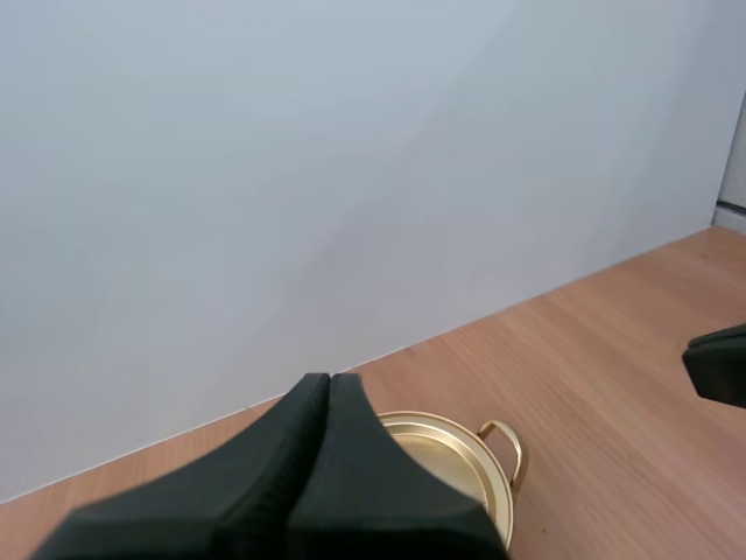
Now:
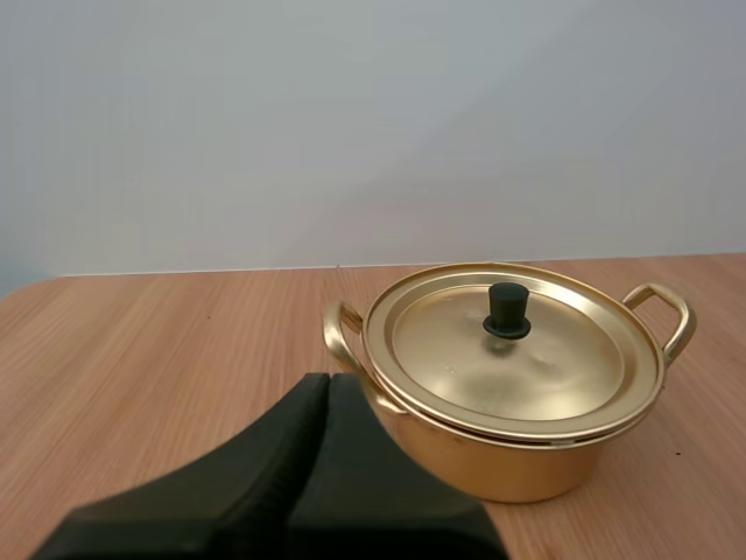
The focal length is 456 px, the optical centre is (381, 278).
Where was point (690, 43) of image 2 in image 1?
[484, 161]
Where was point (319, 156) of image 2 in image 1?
[200, 333]
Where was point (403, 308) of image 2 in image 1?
hidden
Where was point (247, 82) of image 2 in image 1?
[109, 299]
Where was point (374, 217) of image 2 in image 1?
[267, 360]
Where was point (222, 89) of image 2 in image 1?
[86, 312]
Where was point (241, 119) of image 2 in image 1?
[114, 329]
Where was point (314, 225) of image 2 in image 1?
[213, 384]
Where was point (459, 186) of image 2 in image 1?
[333, 313]
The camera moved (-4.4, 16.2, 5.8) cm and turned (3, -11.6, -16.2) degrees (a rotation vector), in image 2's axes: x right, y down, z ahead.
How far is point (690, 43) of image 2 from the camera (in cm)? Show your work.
Match in image 1: (484, 161)
Lens distortion: small
Corrected for the turn = (484, 161) rotated by (-3, 11.6, 16.2) degrees = (612, 227)
Parallax in y = 227 − 43 = 184 px
Pixels from centre = 227 − 278 = -51 px
Depth = (focal length × move down − pixels from centre × move ahead) ÷ parallax = (456 × 16.2 − (-51) × 5.8) ÷ 184 = (7387.2 − (-295.8)) ÷ 184 = 7683 ÷ 184 = 41.8 cm
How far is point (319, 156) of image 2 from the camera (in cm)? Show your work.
Match in image 1: (200, 333)
Lens distortion: small
Corrected for the turn = (200, 333) rotated by (-3, 11.6, 16.2) degrees = (288, 316)
Parallax in y = 316 − 156 = 160 px
Pixels from centre = 316 − 278 = 38 px
Depth = (focal length × move down − pixels from centre × move ahead) ÷ parallax = (456 × 16.2 − 38 × 5.8) ÷ 160 = (7387.2 − 220.4) ÷ 160 = 7166.8 ÷ 160 = 44.8 cm
